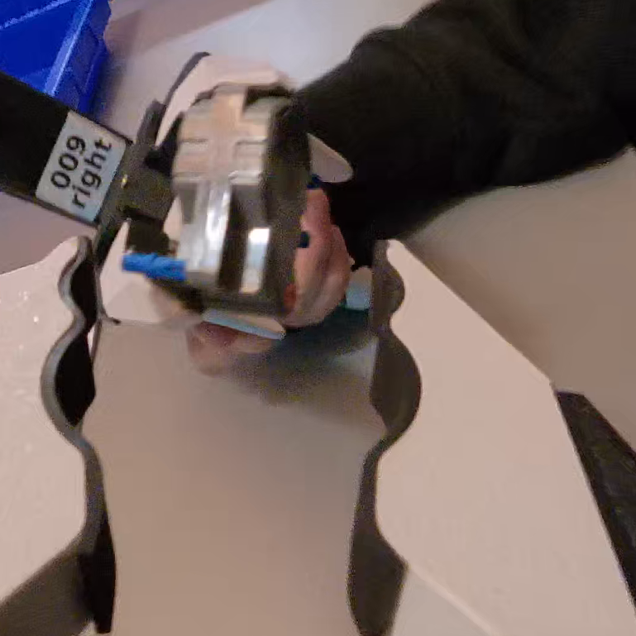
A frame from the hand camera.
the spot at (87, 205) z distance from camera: 11.4 inches.
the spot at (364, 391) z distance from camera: 11.3 inches.
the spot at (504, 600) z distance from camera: 2.7 inches.
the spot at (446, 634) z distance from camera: 2.7 inches.
